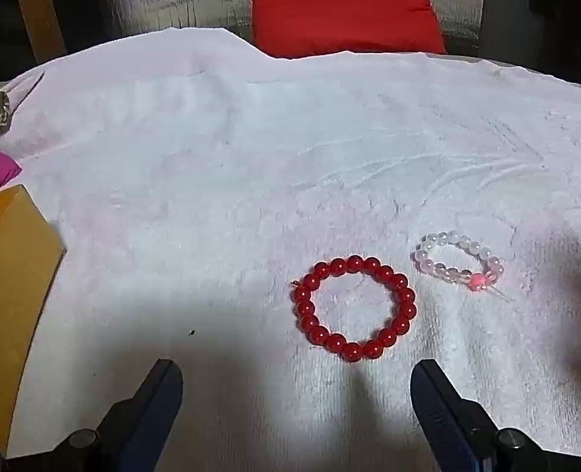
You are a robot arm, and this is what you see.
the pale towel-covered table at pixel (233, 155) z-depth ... 31.0 cm.
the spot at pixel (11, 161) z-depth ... 40.7 cm.
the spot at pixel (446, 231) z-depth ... 21.4 cm.
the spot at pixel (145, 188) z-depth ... 29.1 cm.
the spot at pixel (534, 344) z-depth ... 15.2 cm.
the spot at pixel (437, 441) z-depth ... 8.3 cm.
